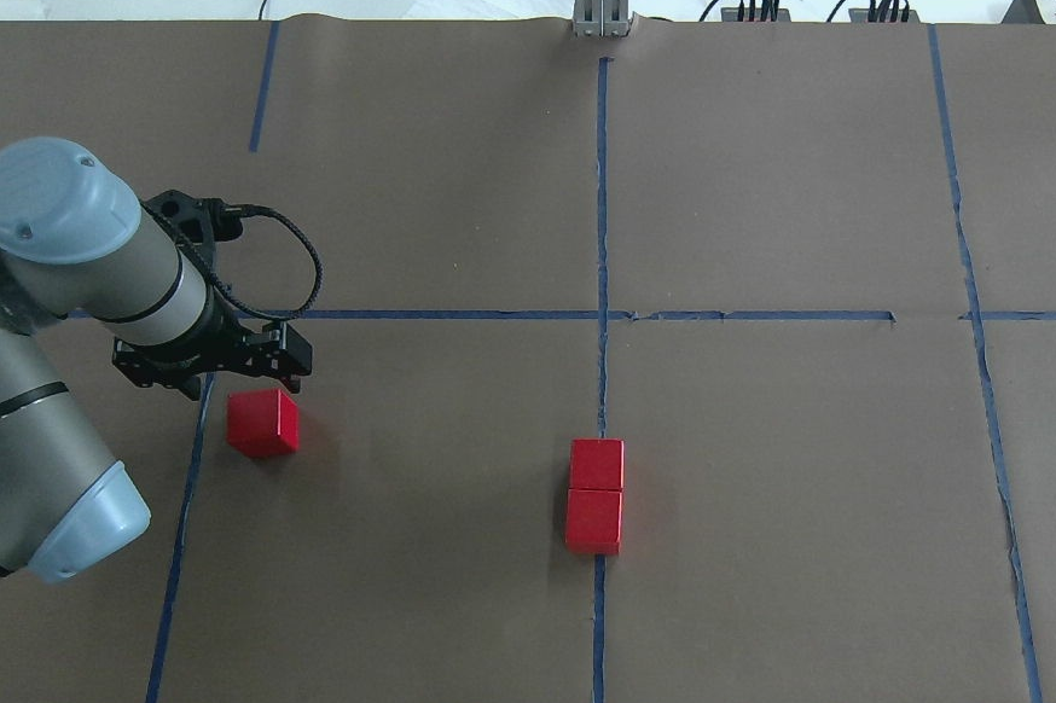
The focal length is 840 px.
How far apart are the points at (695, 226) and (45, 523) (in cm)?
66.5
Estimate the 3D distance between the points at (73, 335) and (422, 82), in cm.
47.6
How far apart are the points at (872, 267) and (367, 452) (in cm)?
57.1
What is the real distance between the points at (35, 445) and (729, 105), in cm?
78.1
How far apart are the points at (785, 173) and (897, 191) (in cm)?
12.6
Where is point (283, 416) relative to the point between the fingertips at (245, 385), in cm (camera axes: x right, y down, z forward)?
2.8, 2.8, 1.8
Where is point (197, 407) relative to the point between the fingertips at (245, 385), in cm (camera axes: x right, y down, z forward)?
-7.6, 2.0, 6.2
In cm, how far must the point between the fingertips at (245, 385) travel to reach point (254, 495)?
11.1
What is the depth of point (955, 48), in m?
1.03
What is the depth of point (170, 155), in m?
0.97
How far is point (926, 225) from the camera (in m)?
0.94
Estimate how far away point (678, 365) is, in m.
0.88
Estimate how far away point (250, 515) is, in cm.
82.0
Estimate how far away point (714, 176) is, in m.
0.96
